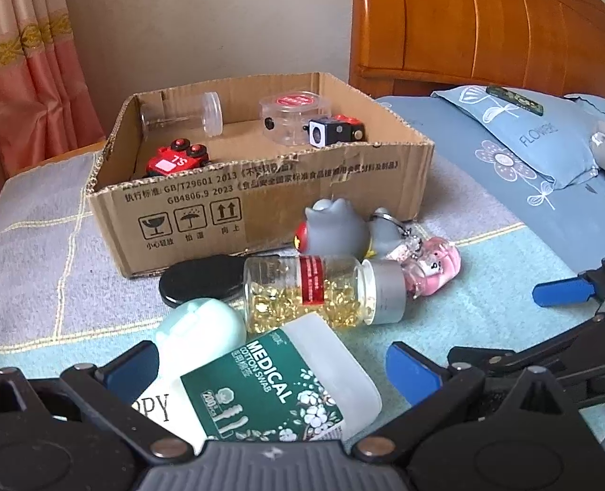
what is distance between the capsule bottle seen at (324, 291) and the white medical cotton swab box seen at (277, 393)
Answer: 0.065 m.
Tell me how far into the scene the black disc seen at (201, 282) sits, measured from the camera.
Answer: 0.229 m.
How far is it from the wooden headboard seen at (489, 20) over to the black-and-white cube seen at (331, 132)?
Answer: 0.908 m.
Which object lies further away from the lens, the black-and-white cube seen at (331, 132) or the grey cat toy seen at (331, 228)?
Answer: The black-and-white cube.
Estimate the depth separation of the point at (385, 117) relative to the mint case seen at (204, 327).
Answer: 0.122 m.
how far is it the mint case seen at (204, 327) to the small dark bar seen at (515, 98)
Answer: 0.904 m.
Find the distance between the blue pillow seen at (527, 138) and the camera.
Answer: 0.643 m.
